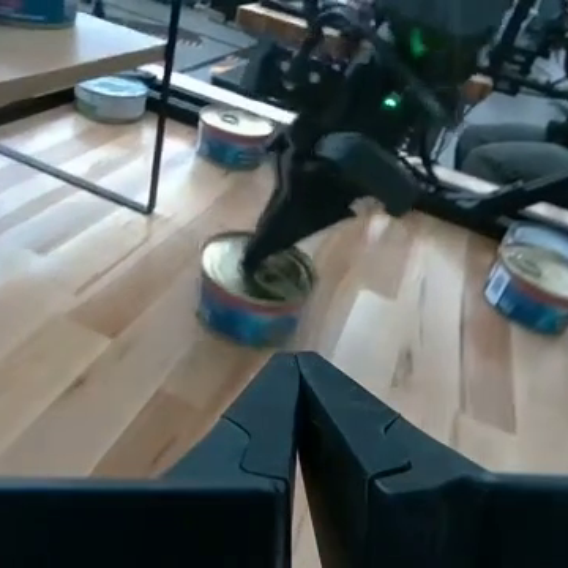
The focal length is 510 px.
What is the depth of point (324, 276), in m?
0.444
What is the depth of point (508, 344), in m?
0.422
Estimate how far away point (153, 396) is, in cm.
30.1
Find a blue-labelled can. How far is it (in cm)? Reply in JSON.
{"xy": [251, 302], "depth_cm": 33.7}
